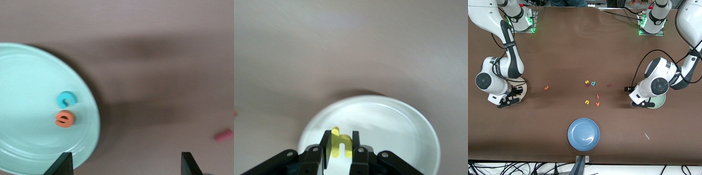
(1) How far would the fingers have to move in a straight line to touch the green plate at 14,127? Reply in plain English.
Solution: 19.4 cm away.
